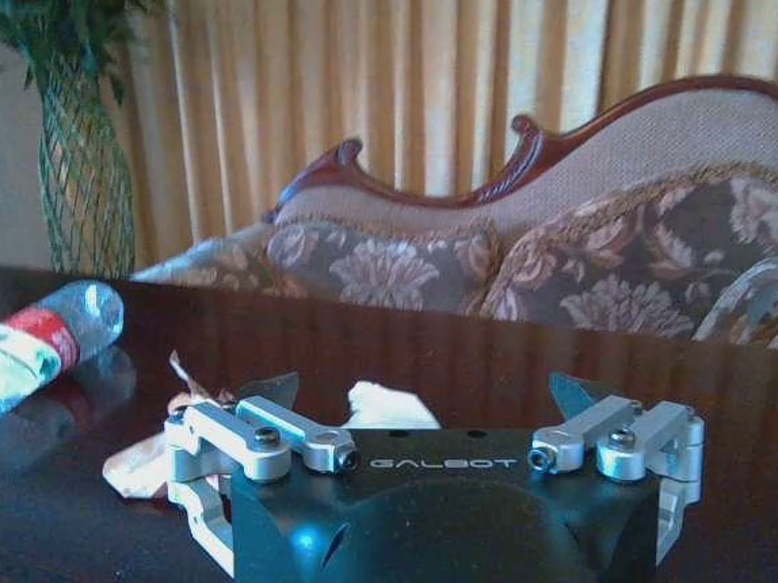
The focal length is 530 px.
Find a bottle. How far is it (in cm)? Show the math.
Pixel: (33, 346)
Edges: (15, 315), (55, 379)
Span in the image = √((55 - 15)² + (379 - 315)²) = 75 px
Real span ≈ 6.2 cm
Depth = focal length × real span / span in the image = 530 × 6.2 / 75 = 43.8 cm
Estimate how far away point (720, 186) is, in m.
1.250
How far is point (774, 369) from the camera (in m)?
0.447
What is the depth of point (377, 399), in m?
0.375
